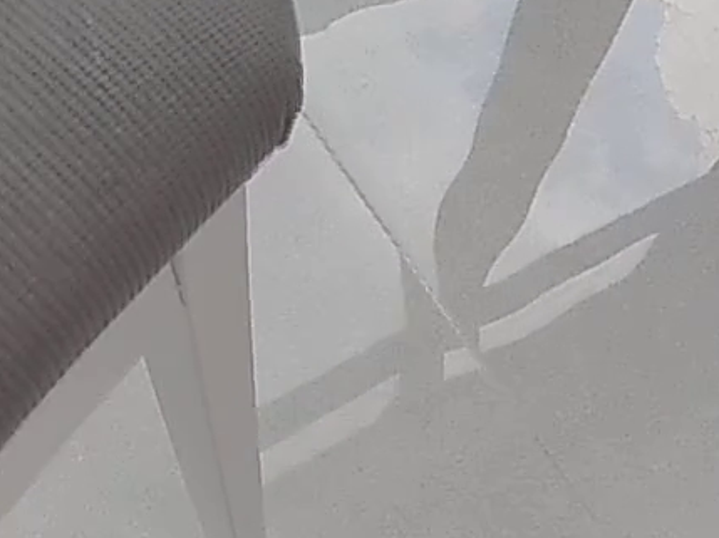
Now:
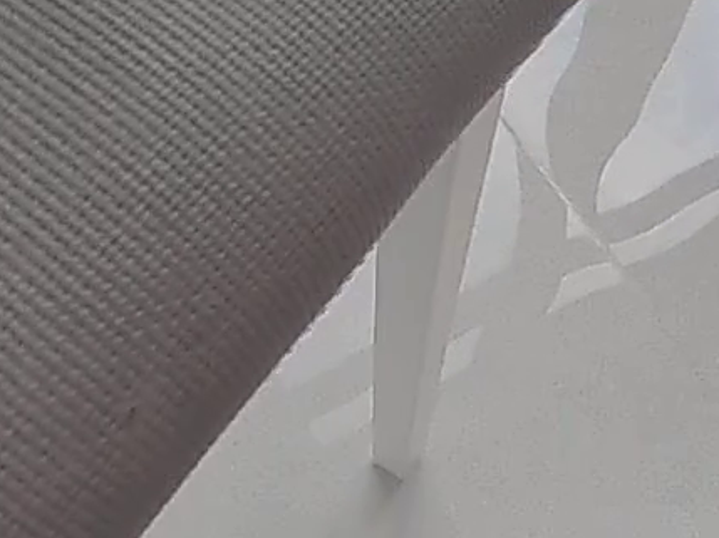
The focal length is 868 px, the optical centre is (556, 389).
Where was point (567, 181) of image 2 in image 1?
[450, 251]
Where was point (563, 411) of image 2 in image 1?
[415, 509]
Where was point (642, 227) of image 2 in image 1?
[507, 315]
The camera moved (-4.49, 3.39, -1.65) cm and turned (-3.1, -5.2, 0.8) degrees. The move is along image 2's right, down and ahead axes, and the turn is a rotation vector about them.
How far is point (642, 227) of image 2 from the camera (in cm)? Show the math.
Match in image 1: (507, 315)
Lens distortion: small
With the camera's turn undone = (507, 315) rotated by (3.1, 5.2, -0.8) degrees = (584, 268)
Shift in x = 584 - 642 = -58 px
Pixels from centre = 584 - 556 = 28 px
Depth = (focal length * move right - pixels from centre * move ahead) / shift = (868 * (-4.49) - 28 * (-1.65)) / (-58) = (-3897.32 - (-46.2)) / (-58) = -3851.12 / (-58) = 66.4 cm
